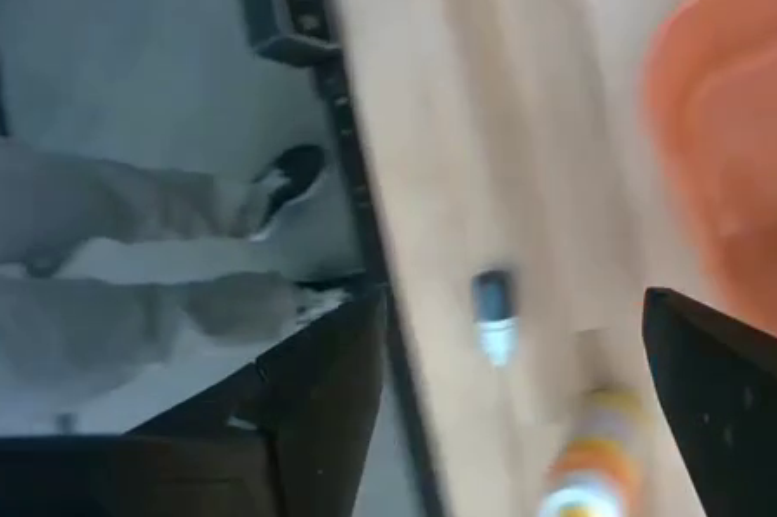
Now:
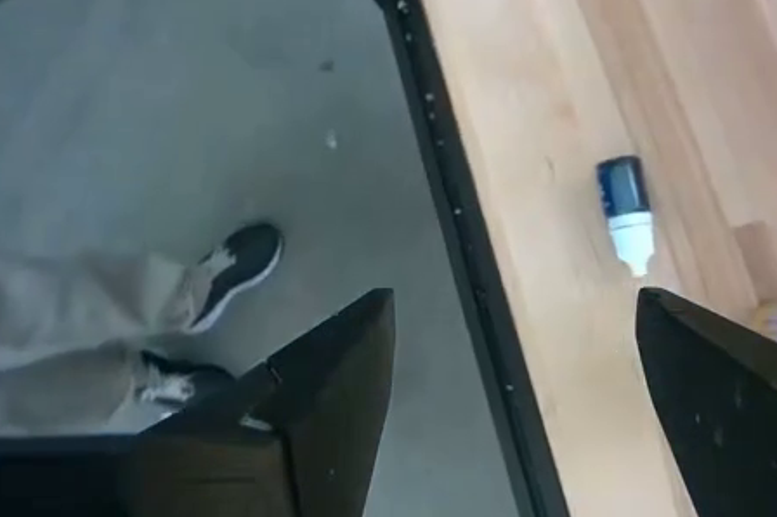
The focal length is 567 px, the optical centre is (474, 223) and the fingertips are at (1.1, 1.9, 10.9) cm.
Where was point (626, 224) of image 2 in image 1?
[490, 329]
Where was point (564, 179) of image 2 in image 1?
[453, 277]
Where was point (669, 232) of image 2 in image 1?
[525, 332]
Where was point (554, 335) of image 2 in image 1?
[449, 388]
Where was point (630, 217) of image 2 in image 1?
[493, 324]
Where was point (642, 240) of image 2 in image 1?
[502, 340]
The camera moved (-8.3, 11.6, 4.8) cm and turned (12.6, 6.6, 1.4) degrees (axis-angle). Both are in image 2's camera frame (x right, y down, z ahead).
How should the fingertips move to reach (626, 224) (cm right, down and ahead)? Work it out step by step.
In image 1: (490, 329)
Lens distortion: small
Without the rotation = (490, 329) rotated by (-12.6, -6.6, -1.4) degrees = (428, 467)
Disparity in y = 467 - 224 = 243 px
Pixels from centre = 467 - 223 = 244 px
Depth = (focal length * move down - pixels from centre * move ahead) / disparity = (567 * 11.6 - 244 * 4.8) / 243 = (6577.2 - 1171.2) / 243 = 5406 / 243 = 22.2 cm
Right of the camera = (x - centre x) * depth / focal length = (626 - 474) * 22.2 / 567 = 6.0 cm
Down from the camera = (y - centre y) * depth / focal length = (224 - 223) * 22.2 / 567 = 0.0 cm
From the fingertips = (right, down, depth) - fingertips = (6.0, 0.0, 22.2) - (1.1, 1.9, 10.9) = (4.9, -1.9, 11.3) cm
If I closed now, would that point be between the fingertips? no
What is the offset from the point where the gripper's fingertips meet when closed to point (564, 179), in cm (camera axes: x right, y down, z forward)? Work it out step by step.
In image 1: (453, 277)
Lens distortion: small
Without the rotation = (453, 277) rotated by (-12.6, -6.6, -1.4) degrees = (387, 411)
Disparity in y = 411 - 179 = 232 px
Pixels from centre = 411 - 223 = 188 px
Depth = (focal length * move down - pixels from centre * move ahead) / disparity = (567 * 11.6 - 188 * 4.8) / 232 = (6577.2 - 902.4) / 232 = 5674.8 / 232 = 24.5 cm
Right of the camera = (x - centre x) * depth / focal length = (564 - 474) * 24.5 / 567 = 3.9 cm
Down from the camera = (y - centre y) * depth / focal length = (179 - 223) * 24.5 / 567 = -1.9 cm
From the fingertips = (right, down, depth) - fingertips = (3.9, -1.9, 24.5) - (1.1, 1.9, 10.9) = (2.8, -3.8, 13.6) cm
If I closed now, would that point be between the fingertips? no
